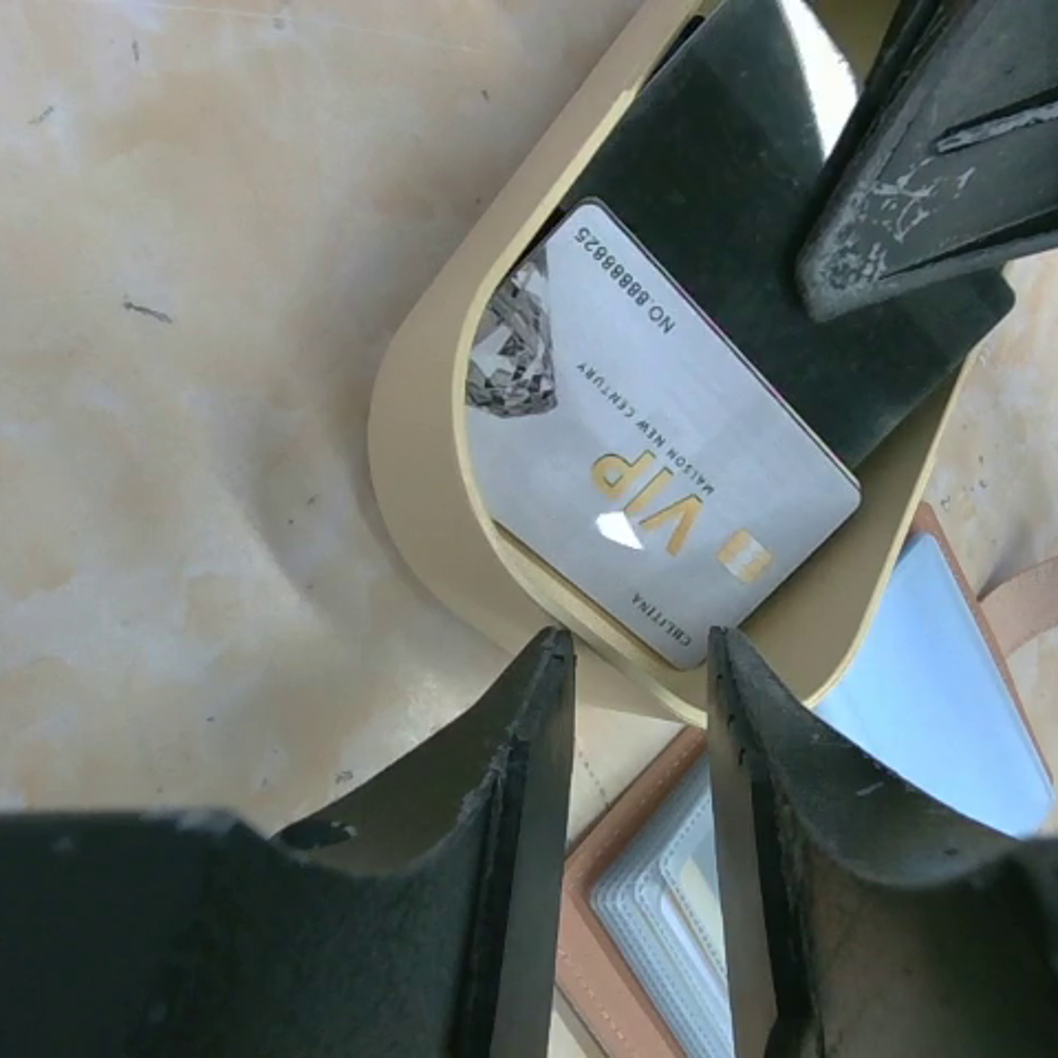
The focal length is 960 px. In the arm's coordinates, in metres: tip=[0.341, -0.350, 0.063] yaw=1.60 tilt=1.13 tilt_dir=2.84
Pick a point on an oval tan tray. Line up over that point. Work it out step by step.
Oval tan tray: at (483, 574)
Going straight down, the gripper lands at: (619, 654)
Gap right in the image ~ -0.022 m
Gap up in the image ~ 0.012 m
Image right, in the arm's axes = (cos(yaw), sin(yaw)) = (cos(1.60), sin(1.60)) = (-0.029, 1.000)
Image up, in the arm's axes = (-sin(yaw), cos(yaw)) = (-1.000, -0.029)
Move = gap right * image right + gap up * image up = -0.022 * (-0.029, 1.000) + 0.012 * (-1.000, -0.029) = (-0.011, -0.022) m
Goal = tip + move = (0.341, -0.350) + (-0.011, -0.022) = (0.330, -0.372) m
Length of the move = sqrt((-0.011)**2 + (-0.022)**2) = 0.025 m
Lined up before moving (within 0.02 m)? 0.025 >= 0.02, so no
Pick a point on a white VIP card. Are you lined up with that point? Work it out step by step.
White VIP card: at (660, 474)
Going straight down, the gripper lands at: (619, 654)
Gap right in the image ~ 0.021 m
Gap up in the image ~ 0.035 m
Image right, in the arm's axes = (cos(yaw), sin(yaw)) = (cos(1.60), sin(1.60)) = (-0.029, 1.000)
Image up, in the arm's axes = (-sin(yaw), cos(yaw)) = (-1.000, -0.029)
Move = gap right * image right + gap up * image up = 0.021 * (-0.029, 1.000) + 0.035 * (-1.000, -0.029) = (-0.036, 0.020) m
Goal = tip + move = (0.341, -0.350) + (-0.036, 0.020) = (0.305, -0.330) m
Length of the move = sqrt((-0.036)**2 + 0.020**2) = 0.041 m
Lined up (within 0.02 m)? 0.041 >= 0.02, so no
